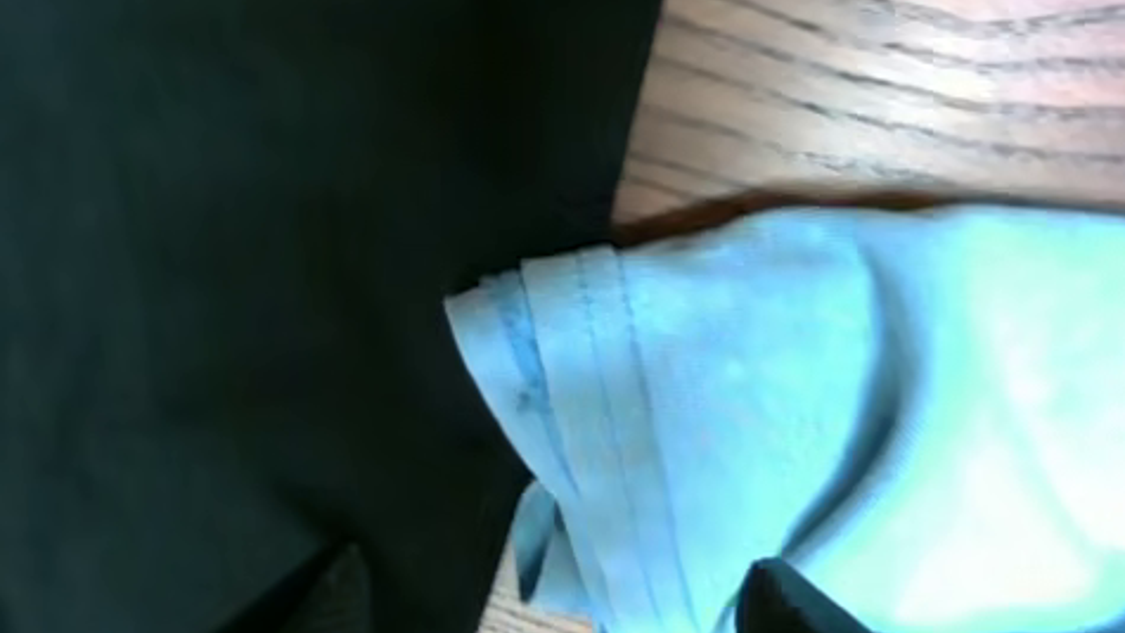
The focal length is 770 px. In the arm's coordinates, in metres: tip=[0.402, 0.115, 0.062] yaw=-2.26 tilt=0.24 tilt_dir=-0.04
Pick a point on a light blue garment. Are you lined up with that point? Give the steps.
Light blue garment: pixel (958, 404)
Spot straight below the gripper: (591, 430)
Gap right in the image ≈ 0.065 m
Gap up in the image ≈ 0.007 m
Image right, in the arm's axes = (cos(yaw), sin(yaw)) = (cos(-2.26), sin(-2.26)) = (-0.636, -0.772)
Image up, in the arm's axes = (-sin(yaw), cos(yaw)) = (0.772, -0.636)
Move = gap right × image right + gap up × image up = 0.065 × (-0.636, -0.772) + 0.007 × (0.772, -0.636) = (-0.036, -0.055) m
Goal = tip + move = (0.402, 0.115) + (-0.036, -0.055) = (0.366, 0.060) m
Length of the move = √((-0.036)² + (-0.055)²) = 0.066 m
Lined up (within 0.02 m)? 0.066 ≥ 0.02, so no
